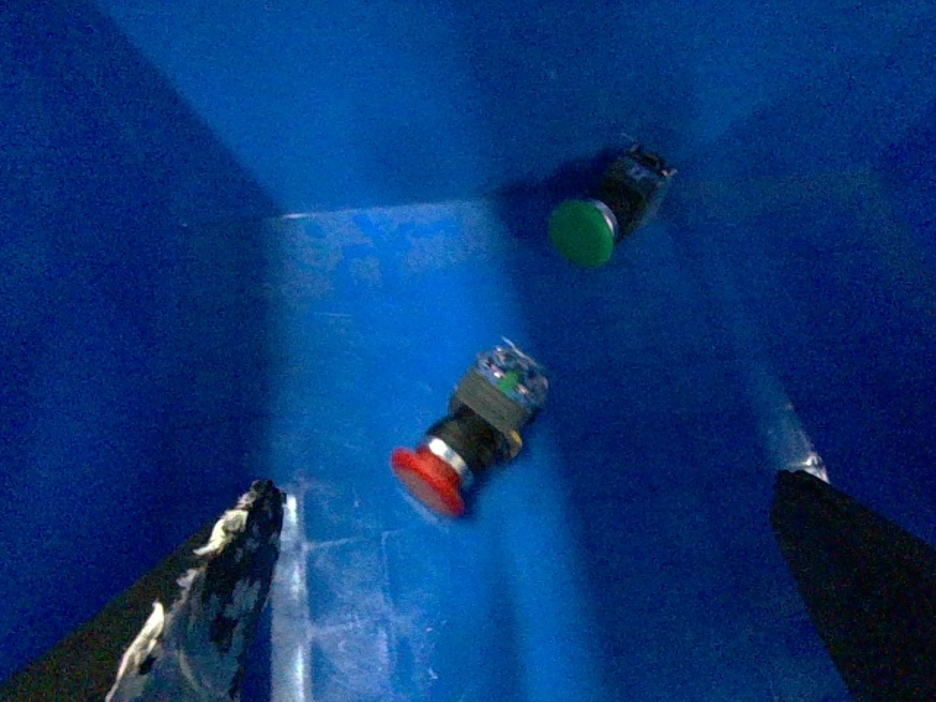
L/R of the green-capped button @ 585,233 w.r.t. gripper: Right.
axial distance tip to the green-capped button @ 585,233: 8.1 in.
the red-capped button @ 471,430 offset from gripper (L/R): 0.5 in left.
